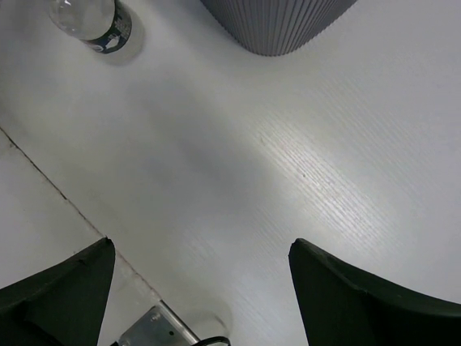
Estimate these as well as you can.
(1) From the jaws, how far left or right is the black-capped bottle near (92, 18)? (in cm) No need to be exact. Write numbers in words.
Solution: ten centimetres to the left
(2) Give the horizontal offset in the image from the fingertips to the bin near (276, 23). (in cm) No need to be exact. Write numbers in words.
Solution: six centimetres to the right
